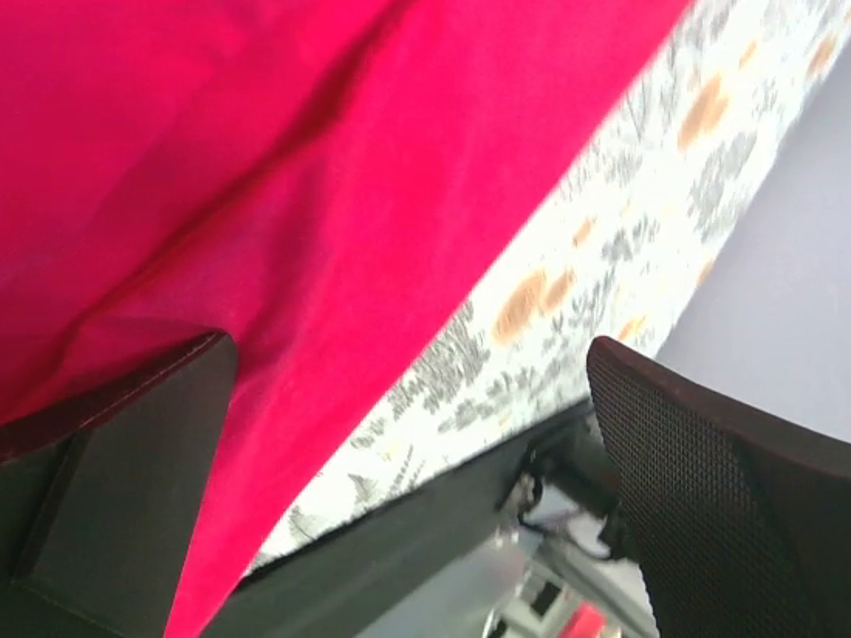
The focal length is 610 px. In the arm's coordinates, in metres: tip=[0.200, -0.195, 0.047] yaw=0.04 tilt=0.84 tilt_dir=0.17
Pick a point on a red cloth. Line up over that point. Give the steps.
Red cloth: pixel (269, 120)
Spot straight below the gripper: (328, 289)
Gap right in the image ≈ -0.005 m
Gap up in the image ≈ 0.051 m
Image right, in the arm's axes = (cos(yaw), sin(yaw)) = (cos(0.04), sin(0.04)) = (0.999, 0.040)
Image up, in the arm's axes = (-sin(yaw), cos(yaw)) = (-0.040, 0.999)
Move = gap right * image right + gap up * image up = -0.005 * (0.999, 0.040) + 0.051 * (-0.040, 0.999) = (-0.007, 0.051) m
Target = tip + move = (0.200, -0.195) + (-0.007, 0.051) = (0.193, -0.144) m
Distance to move = sqrt((-0.007)^2 + 0.051^2) = 0.051 m
Lined up to begin with (within 0.02 m)? 0.051 >= 0.02, so no
